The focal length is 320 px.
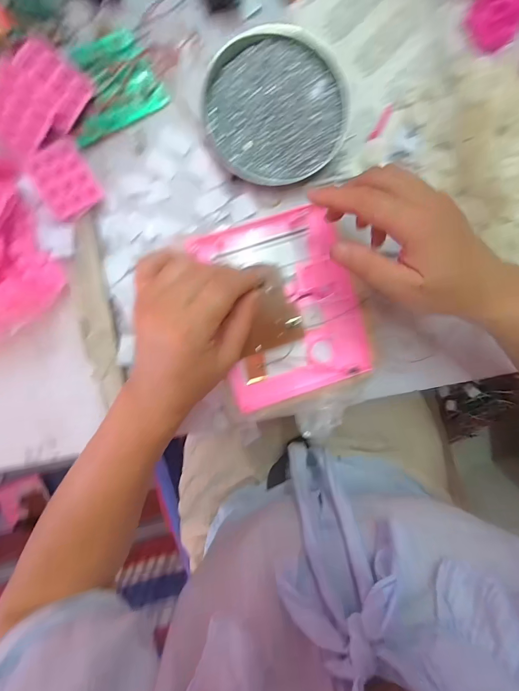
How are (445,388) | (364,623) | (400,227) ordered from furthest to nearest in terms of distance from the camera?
(445,388)
(400,227)
(364,623)

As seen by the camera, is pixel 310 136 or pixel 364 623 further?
pixel 310 136

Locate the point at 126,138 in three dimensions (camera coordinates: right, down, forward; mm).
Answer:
(-130, -201, 316)

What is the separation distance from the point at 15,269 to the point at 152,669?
1.060ft

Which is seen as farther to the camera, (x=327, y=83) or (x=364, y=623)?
(x=327, y=83)

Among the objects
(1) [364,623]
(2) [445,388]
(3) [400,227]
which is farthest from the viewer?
(2) [445,388]

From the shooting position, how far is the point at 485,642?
0.179m

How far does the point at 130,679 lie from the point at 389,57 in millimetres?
551

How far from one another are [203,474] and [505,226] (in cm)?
44.3

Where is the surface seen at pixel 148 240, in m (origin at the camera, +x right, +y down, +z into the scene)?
(-0.112, -0.107, 0.329)

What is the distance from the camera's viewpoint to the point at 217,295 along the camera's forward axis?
212 millimetres

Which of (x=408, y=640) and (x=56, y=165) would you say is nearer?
(x=408, y=640)

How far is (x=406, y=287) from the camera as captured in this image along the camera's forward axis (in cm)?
22.6

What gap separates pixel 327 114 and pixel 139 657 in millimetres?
457

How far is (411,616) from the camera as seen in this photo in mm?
203

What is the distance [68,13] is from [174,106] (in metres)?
0.114

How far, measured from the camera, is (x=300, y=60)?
307mm

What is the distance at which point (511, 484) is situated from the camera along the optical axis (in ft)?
2.541

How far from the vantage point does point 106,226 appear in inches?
12.59

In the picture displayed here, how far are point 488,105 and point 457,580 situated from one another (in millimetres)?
418

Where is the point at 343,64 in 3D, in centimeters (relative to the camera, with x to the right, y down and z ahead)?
(8.4, -28.3, 32.6)

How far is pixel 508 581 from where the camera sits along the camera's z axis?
20.4cm

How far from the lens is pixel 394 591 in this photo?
0.186m
